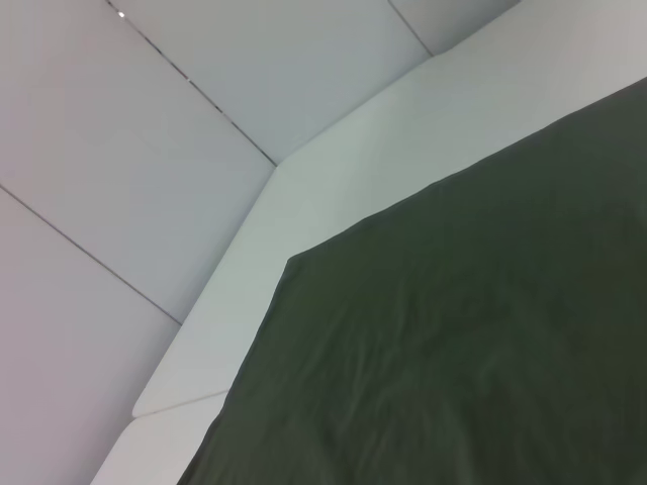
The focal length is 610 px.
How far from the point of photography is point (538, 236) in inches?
18.13

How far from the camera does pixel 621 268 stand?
14.94 inches

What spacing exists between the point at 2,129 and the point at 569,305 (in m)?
0.806

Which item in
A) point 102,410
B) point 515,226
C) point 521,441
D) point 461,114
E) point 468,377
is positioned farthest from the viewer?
point 102,410

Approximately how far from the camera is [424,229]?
59.7cm

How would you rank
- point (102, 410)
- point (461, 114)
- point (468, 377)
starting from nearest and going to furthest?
point (468, 377) → point (461, 114) → point (102, 410)

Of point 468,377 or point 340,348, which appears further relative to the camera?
point 340,348

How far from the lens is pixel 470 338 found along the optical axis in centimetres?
43.6

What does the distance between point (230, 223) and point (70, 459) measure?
1.476 feet

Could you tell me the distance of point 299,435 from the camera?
50.9 cm

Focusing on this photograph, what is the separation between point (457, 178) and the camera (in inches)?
24.36

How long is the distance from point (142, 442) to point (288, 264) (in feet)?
0.922

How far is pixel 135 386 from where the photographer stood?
903 mm

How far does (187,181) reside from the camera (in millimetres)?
1045

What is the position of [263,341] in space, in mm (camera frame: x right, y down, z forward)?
(-75, 109, 693)

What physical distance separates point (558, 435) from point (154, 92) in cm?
89.1

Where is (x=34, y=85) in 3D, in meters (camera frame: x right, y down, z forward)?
(-0.435, -0.235, 0.912)

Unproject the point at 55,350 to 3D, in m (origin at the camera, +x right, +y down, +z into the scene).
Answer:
(-0.376, 0.145, 0.846)

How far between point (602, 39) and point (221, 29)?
0.601 metres

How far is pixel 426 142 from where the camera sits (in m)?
0.741

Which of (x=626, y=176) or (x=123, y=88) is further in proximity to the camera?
(x=123, y=88)

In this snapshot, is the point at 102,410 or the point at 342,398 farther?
the point at 102,410

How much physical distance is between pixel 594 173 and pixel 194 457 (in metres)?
0.456
